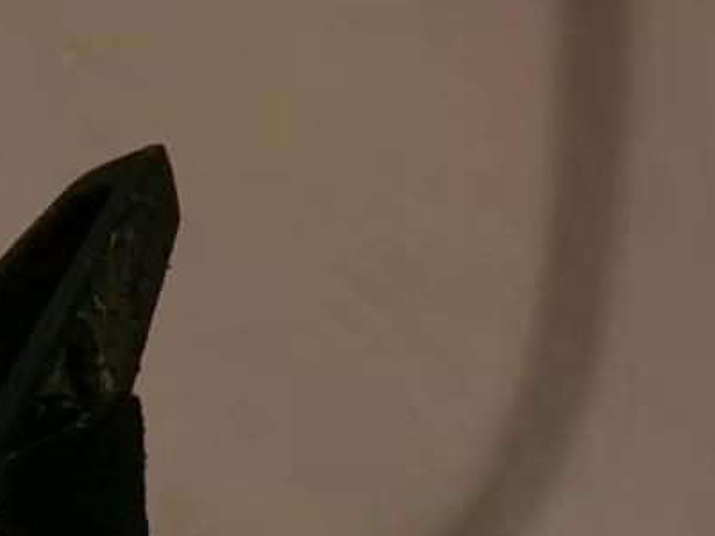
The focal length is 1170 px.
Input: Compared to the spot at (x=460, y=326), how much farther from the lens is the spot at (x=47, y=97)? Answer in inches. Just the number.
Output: 2.5
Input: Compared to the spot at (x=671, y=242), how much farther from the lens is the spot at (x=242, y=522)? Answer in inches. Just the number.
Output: 2.2
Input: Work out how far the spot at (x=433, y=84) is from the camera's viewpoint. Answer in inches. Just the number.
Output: 13.0
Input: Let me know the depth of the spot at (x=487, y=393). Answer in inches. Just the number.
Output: 12.6
